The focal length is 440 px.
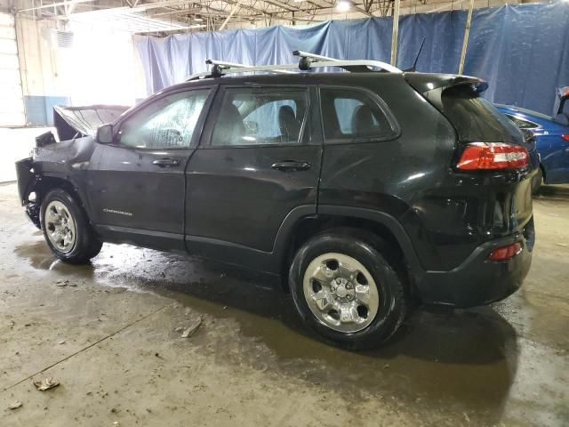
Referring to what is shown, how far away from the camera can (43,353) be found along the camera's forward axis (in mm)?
2717

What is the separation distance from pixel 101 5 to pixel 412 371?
19150 millimetres

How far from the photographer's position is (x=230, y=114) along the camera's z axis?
3.14m

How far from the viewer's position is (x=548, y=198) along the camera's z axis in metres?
7.19

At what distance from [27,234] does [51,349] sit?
2966 mm

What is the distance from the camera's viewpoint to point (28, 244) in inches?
190

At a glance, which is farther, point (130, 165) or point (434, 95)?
point (130, 165)

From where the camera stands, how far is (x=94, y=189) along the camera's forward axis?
3744mm

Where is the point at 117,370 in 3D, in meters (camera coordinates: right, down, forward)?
(-0.97, 0.91, 2.54)

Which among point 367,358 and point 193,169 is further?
point 193,169

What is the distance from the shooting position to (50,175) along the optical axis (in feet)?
13.2

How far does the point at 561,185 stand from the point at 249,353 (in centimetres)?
771

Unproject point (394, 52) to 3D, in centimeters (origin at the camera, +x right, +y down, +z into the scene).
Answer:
(176, -258, 702)

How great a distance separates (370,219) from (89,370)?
1.85 meters

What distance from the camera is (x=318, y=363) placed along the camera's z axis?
8.55ft

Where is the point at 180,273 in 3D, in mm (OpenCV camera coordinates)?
(-951, 546, 3984)

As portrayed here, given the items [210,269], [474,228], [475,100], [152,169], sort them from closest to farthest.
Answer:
[474,228]
[475,100]
[152,169]
[210,269]

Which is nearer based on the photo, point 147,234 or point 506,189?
point 506,189

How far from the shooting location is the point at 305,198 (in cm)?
269

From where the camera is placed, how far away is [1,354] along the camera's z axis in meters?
2.70

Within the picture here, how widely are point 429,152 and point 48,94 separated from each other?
1921 cm

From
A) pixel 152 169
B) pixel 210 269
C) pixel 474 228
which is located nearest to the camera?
pixel 474 228

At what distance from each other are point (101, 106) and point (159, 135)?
134 inches
